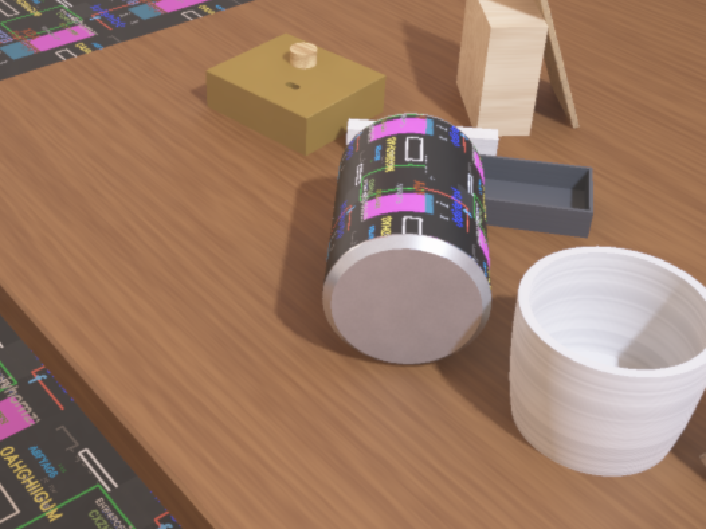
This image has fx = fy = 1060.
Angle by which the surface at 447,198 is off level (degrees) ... 24 degrees
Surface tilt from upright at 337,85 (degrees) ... 90 degrees
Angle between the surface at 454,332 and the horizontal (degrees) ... 90 degrees
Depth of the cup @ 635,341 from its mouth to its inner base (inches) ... 2.1 in
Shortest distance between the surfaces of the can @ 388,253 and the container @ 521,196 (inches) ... 0.4 in
